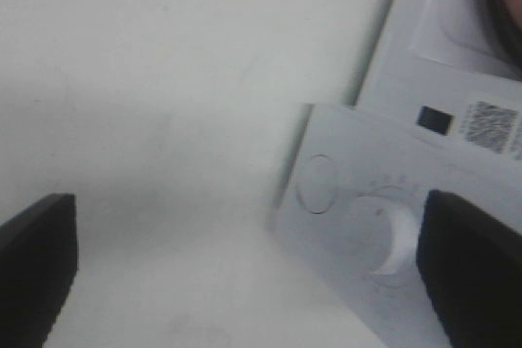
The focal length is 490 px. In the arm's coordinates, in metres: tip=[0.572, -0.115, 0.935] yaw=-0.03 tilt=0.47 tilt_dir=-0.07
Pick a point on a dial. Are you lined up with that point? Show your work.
Dial: at (395, 232)
Going straight down, the gripper lands at: (94, 50)
Gap right in the image ≈ 0.107 m
Gap up in the image ≈ -0.070 m
Image right, in the arm's axes = (cos(yaw), sin(yaw)) = (cos(-0.03), sin(-0.03)) = (1.000, -0.030)
Image up, in the arm's axes = (-sin(yaw), cos(yaw)) = (0.030, 1.000)
Move = gap right × image right + gap up × image up = 0.107 × (1.000, -0.030) + (-0.070) × (0.030, 1.000) = (0.105, -0.073) m
Goal = tip + move = (0.572, -0.115) + (0.105, -0.073) = (0.677, -0.188) m
Length of the move = √(0.105² + (-0.073)²) = 0.128 m
Lined up (within 0.02 m)? 0.128 ≥ 0.02, so no
